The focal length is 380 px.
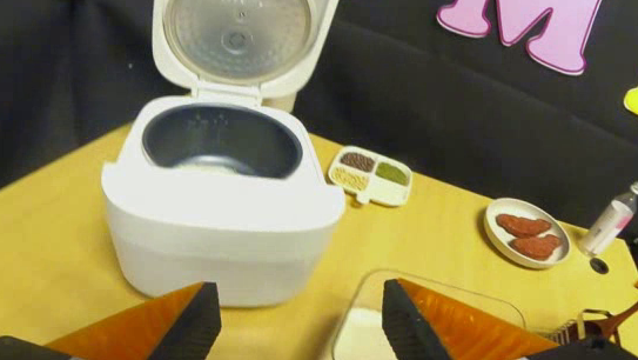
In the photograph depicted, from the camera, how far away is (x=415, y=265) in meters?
0.563

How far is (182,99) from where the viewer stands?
1.666 ft

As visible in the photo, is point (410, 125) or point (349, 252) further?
point (410, 125)

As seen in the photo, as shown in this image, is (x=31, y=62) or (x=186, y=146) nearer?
(x=186, y=146)

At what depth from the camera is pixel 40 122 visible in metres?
0.835

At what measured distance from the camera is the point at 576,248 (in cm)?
67.2

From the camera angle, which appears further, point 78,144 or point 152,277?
point 78,144

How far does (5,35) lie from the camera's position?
59.4 cm

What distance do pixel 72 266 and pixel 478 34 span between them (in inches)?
32.86

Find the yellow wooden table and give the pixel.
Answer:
(13, 252)

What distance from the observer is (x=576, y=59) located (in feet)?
2.048

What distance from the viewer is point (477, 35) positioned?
0.669m

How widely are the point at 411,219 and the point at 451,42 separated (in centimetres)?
41.0

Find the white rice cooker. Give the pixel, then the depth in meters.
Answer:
(225, 217), 0.298 meters

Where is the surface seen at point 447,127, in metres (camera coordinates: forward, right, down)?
(0.788, 0.284, -0.123)

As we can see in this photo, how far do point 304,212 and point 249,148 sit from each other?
0.260 m

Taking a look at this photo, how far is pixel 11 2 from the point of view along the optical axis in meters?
0.556

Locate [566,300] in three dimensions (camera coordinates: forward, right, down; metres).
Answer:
(0.526, 0.432, 0.263)

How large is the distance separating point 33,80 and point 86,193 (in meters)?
0.557
